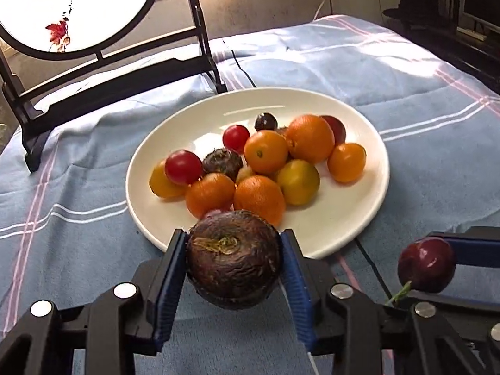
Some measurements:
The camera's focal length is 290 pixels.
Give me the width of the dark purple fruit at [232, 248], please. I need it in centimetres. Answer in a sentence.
That'd be about 3.6 centimeters.
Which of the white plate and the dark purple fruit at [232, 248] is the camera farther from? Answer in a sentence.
The white plate sits farther back.
